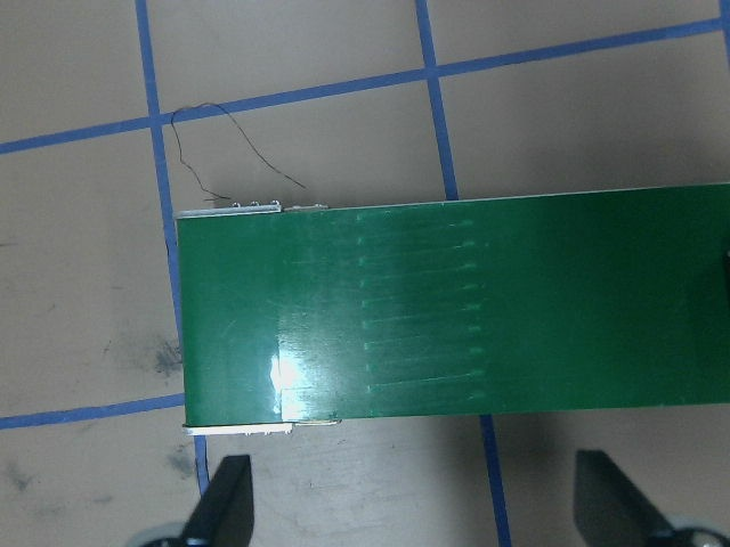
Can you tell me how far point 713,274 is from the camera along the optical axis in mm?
370

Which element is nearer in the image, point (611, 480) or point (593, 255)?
point (611, 480)

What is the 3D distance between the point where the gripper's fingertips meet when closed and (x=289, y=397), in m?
0.231

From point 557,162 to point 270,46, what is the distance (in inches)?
10.37

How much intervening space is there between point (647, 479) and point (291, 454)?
11.48 inches

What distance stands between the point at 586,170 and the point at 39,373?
1.639 feet

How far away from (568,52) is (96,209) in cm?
42.6

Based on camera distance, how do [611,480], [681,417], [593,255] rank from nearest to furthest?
[611,480]
[593,255]
[681,417]

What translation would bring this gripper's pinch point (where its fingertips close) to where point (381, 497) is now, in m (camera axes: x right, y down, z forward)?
(-0.002, 0.128, 0.277)

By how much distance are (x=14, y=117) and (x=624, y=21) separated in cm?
53.5

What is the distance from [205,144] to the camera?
1.499 ft

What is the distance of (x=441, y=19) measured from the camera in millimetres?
448

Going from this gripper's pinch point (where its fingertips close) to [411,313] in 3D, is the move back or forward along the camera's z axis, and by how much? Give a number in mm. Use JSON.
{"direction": "forward", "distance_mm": 219}

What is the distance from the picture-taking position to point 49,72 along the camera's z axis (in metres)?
0.468

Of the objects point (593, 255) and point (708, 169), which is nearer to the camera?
point (593, 255)

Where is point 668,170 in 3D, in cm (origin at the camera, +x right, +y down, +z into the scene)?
(24.5, -8.4, 43.2)

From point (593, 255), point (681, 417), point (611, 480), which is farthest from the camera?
point (681, 417)

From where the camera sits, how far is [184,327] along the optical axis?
1.258 feet

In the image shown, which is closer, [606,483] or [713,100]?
[606,483]

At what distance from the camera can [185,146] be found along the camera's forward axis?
1.502ft

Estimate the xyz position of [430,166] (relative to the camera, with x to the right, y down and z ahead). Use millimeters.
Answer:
(51, -89, 444)

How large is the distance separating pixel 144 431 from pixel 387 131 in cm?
33.0

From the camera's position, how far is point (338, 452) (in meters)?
0.441

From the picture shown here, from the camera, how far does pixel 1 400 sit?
0.461 meters

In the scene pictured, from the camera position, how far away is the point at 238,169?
45.4 centimetres

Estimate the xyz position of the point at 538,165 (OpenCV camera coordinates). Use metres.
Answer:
(0.140, -0.089, 0.439)

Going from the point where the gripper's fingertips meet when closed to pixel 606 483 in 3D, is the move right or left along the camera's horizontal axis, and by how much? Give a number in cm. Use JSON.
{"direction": "right", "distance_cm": 4.5}
